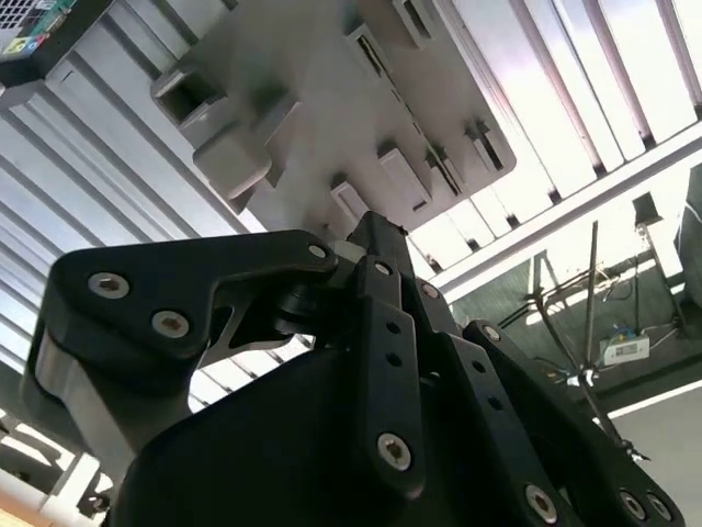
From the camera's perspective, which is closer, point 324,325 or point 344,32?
point 324,325

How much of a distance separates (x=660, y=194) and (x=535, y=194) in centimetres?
111.5

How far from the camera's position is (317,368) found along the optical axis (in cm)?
8.5

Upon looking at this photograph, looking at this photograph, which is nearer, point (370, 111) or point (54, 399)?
point (54, 399)

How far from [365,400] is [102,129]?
365 mm

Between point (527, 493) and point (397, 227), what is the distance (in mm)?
116

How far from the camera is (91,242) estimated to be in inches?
15.81

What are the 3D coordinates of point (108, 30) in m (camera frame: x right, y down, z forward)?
(-0.175, -0.167, 0.311)

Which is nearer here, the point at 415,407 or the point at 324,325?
the point at 415,407

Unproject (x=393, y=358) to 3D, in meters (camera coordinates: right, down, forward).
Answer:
(0.009, 0.020, 0.088)

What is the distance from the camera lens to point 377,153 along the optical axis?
346mm

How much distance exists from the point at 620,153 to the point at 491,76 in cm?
12.8

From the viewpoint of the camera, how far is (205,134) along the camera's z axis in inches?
13.43

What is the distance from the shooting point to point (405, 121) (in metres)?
0.333

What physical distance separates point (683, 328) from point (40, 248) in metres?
1.824

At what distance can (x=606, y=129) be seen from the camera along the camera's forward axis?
340 millimetres

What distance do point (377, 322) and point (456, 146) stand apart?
0.917 feet

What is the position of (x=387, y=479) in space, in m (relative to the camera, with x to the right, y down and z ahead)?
(0.005, 0.030, 0.060)

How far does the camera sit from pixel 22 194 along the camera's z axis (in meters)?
0.378

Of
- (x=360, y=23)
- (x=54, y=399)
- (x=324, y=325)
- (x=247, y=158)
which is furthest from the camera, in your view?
(x=360, y=23)

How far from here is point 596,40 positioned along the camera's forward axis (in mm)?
308

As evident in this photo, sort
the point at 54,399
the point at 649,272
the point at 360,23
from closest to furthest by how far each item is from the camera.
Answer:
the point at 54,399 < the point at 360,23 < the point at 649,272

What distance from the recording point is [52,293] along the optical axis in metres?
0.072
